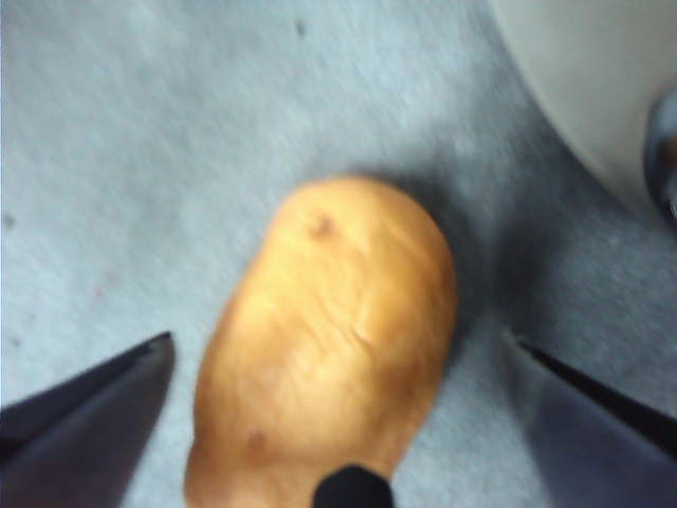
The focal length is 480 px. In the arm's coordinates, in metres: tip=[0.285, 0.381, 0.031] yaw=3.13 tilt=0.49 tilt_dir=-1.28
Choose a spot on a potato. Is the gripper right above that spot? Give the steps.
Potato: at (329, 339)
Spot straight below the gripper: (346, 344)
Error right in the picture ≈ 0.002 m
Error up in the picture ≈ 0.004 m
Picture right, in the arm's axes = (cos(yaw), sin(yaw)) = (cos(3.13), sin(3.13)) = (-1.000, 0.012)
Picture up, in the arm's axes = (-sin(yaw), cos(yaw)) = (-0.012, -1.000)
Move = error right * picture right + error up * picture up = 0.002 * (-1.000, 0.012) + 0.004 * (-0.012, -1.000) = (-0.002, -0.004) m
Target = tip + move = (0.285, 0.381) + (-0.002, -0.004) = (0.283, 0.377) m
Length of the move = sqrt((-0.002)^2 + (-0.004)^2) = 0.004 m
Lined up (within 0.02 m)? 0.004 < 0.02, so yes
